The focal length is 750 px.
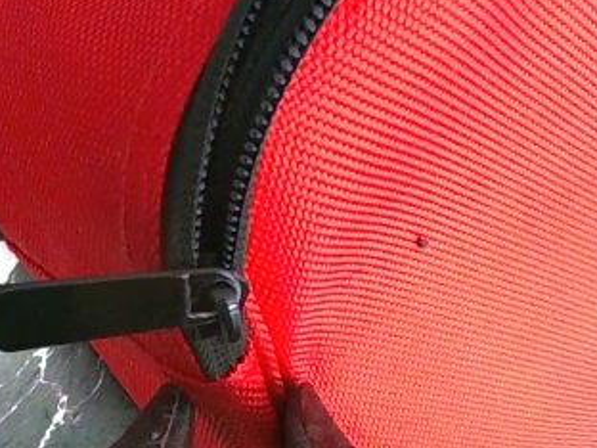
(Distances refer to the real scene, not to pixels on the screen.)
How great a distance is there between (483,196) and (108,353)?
9.2 cm

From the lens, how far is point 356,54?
0.119 m

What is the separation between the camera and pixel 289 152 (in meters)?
0.115

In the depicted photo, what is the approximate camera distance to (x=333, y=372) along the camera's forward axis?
5.51 inches

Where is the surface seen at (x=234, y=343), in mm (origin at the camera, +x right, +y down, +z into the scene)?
(-10, 19, 117)

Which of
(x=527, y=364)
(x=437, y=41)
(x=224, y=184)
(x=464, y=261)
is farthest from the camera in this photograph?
(x=527, y=364)

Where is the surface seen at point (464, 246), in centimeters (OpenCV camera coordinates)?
(3.2, 0.5, 15.1)

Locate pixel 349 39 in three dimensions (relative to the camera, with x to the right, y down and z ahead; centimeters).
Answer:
(0.7, -2.8, 11.7)

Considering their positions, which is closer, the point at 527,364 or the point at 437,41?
the point at 437,41

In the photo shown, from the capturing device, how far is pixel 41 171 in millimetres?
134

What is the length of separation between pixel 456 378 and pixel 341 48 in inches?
3.25

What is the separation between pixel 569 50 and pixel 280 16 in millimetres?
68

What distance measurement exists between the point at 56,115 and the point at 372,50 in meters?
0.054

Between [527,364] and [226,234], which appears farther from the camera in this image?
[527,364]

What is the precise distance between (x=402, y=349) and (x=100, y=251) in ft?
0.205

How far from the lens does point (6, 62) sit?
0.133 metres

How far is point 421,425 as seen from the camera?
16.5cm

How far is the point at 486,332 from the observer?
166 mm

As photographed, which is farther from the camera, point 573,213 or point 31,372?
point 31,372

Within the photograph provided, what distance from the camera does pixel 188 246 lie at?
0.358 feet

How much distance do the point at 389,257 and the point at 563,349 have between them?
7.3cm

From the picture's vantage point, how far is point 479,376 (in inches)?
6.70

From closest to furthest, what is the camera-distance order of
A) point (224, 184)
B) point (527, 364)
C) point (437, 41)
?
point (224, 184)
point (437, 41)
point (527, 364)
